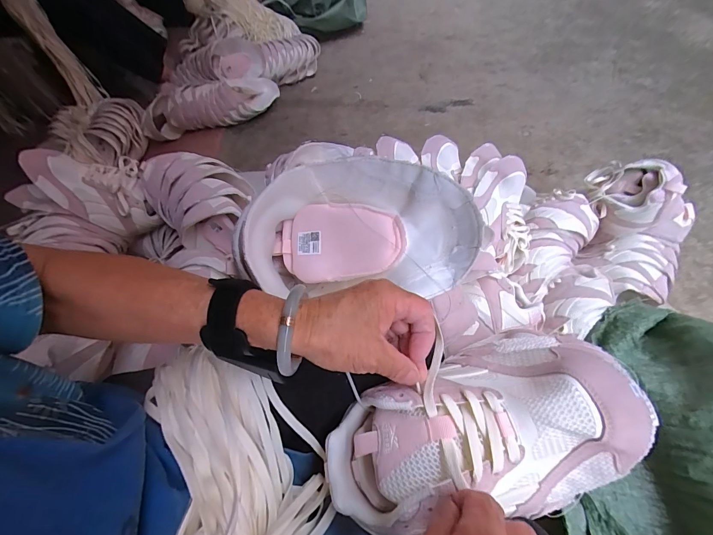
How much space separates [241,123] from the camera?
1318 millimetres

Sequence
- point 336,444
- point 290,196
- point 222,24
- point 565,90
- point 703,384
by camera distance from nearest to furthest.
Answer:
point 336,444 < point 290,196 < point 703,384 < point 565,90 < point 222,24

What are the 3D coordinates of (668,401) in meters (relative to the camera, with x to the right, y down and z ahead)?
(0.462, 0.199, 0.494)

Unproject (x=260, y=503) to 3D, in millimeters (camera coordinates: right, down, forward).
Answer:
(-81, 199, 281)

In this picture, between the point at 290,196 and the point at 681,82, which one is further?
the point at 681,82

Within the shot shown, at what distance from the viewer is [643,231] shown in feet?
2.292

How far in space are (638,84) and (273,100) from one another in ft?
4.705

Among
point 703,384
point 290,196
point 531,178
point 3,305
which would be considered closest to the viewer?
point 3,305

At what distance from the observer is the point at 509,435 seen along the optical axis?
0.236 meters

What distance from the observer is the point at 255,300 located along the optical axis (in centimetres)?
23.9

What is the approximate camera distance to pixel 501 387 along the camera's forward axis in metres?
0.263

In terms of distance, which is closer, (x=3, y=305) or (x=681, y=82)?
(x=3, y=305)

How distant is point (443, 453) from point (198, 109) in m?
1.435

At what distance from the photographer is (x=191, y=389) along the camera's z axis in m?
0.314

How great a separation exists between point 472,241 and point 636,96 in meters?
1.482

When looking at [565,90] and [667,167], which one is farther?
[565,90]

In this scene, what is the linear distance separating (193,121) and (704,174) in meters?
1.742

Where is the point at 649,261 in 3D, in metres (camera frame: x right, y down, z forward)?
(0.601, -0.013, 0.683)

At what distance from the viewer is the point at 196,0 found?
150.8cm

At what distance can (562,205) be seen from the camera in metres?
0.712

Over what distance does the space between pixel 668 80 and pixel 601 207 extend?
3.669 ft

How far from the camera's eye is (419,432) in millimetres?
256

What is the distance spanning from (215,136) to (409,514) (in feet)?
4.505
